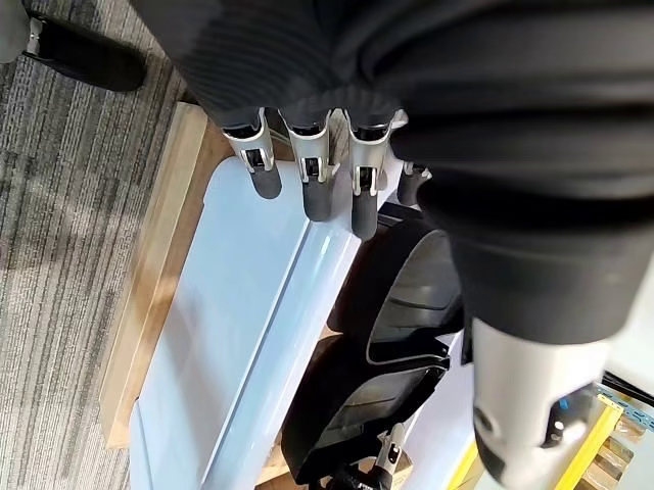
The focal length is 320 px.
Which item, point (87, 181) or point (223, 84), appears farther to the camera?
point (87, 181)

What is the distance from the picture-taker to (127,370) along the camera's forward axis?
0.47 m

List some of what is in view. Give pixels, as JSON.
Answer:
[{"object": "wooden pallet", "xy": [154, 277]}]

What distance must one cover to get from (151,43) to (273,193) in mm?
528

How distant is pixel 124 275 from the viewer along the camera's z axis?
1.985 feet

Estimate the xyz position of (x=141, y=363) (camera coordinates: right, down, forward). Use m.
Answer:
(-0.280, 0.146, 0.467)

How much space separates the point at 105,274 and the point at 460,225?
69.1 centimetres

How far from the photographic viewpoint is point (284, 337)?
0.20 metres

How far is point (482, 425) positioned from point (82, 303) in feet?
2.35

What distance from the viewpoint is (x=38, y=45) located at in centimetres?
41.0

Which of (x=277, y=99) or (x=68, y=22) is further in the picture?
(x=68, y=22)

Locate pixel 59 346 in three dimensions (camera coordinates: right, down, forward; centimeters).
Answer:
(-51.6, 15.6, 60.3)

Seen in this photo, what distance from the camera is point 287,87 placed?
76 millimetres

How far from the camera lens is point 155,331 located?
18.10 inches

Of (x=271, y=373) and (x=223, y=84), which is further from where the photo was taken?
(x=271, y=373)

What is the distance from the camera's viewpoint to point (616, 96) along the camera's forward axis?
0.04m

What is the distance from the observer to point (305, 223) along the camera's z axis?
0.20 metres

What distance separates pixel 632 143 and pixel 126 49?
0.65 meters
